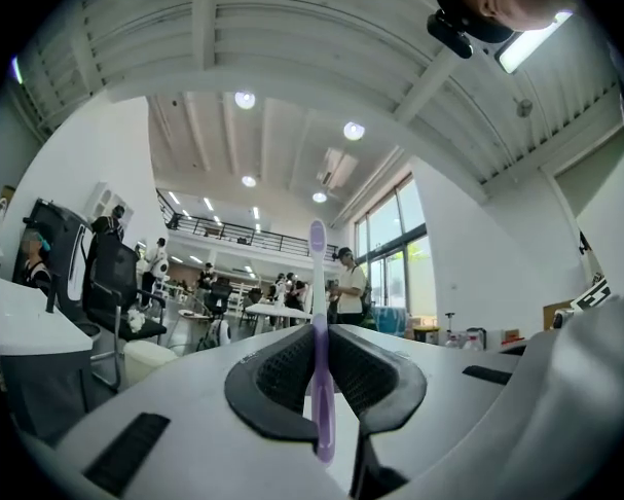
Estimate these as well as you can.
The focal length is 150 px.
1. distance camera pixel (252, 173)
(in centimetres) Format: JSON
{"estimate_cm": 573.7}
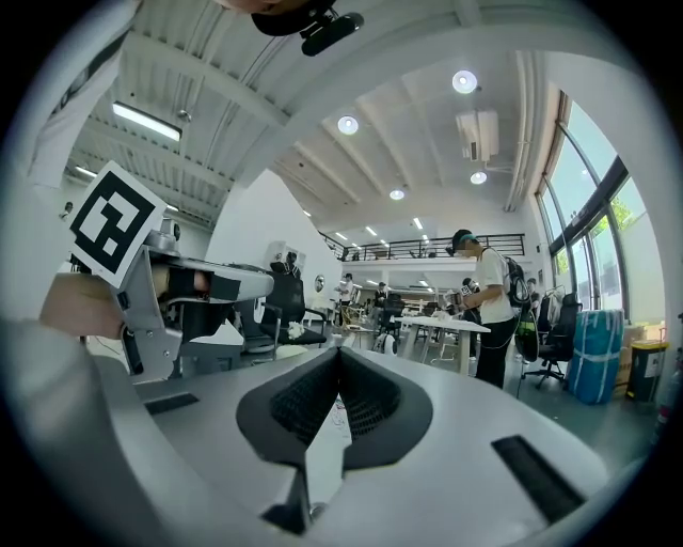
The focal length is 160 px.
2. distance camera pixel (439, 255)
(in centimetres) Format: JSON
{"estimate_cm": 490.2}
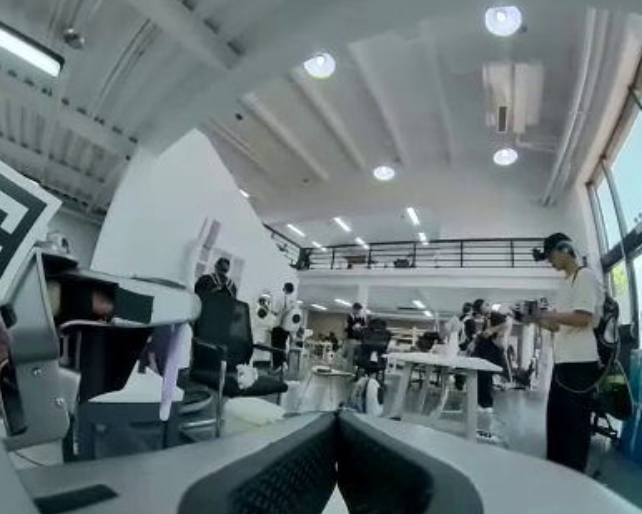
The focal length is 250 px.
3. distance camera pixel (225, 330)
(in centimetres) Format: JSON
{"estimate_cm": 161.0}
